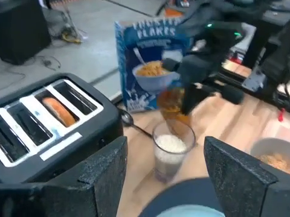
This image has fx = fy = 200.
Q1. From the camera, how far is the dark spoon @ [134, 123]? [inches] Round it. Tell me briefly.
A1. About 24 in from the camera.

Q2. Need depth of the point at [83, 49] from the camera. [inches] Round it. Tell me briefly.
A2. Roughly 103 in.

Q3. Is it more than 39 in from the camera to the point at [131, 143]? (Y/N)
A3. N

